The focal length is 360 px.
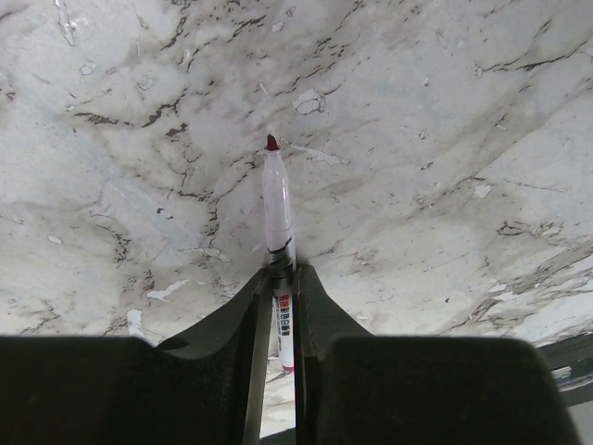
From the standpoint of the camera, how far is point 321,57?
0.093m

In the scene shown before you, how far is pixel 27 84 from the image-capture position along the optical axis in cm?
9.0

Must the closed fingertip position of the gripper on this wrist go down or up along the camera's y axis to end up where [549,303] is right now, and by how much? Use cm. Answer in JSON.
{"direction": "down", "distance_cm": 2.2}

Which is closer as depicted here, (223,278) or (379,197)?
(379,197)

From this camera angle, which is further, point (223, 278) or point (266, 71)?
point (223, 278)

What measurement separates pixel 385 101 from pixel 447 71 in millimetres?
18

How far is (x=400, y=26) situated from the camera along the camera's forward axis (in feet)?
0.296

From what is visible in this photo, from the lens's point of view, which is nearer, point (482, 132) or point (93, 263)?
point (482, 132)

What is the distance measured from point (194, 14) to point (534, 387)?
0.094 m

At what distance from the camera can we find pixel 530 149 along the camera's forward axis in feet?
0.395

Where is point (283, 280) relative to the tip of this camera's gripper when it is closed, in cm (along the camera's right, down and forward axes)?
(0.0, 0.3, -0.4)

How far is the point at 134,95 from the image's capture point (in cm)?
9.5

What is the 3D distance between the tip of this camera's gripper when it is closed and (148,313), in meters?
0.064

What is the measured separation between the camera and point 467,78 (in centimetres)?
10.1

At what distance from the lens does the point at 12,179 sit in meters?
0.108

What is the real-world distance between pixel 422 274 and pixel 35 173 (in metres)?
0.148

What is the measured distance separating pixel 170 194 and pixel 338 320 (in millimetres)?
68

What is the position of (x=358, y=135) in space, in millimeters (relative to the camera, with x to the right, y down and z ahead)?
(18, -28, 110)

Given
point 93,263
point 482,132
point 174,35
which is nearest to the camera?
point 174,35

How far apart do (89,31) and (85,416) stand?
0.088 m

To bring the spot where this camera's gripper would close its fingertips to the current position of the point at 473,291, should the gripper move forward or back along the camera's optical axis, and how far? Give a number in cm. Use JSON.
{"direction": "forward", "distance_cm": 2.5}

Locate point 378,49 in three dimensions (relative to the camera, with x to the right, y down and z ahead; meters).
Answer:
(0.020, -0.046, 0.093)

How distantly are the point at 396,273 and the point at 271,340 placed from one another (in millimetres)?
71

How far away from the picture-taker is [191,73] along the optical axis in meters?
0.093

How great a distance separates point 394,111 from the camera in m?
0.106

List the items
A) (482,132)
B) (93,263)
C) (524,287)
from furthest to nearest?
(524,287) > (93,263) > (482,132)

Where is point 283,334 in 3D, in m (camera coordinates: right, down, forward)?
(-0.008, 0.049, 0.167)
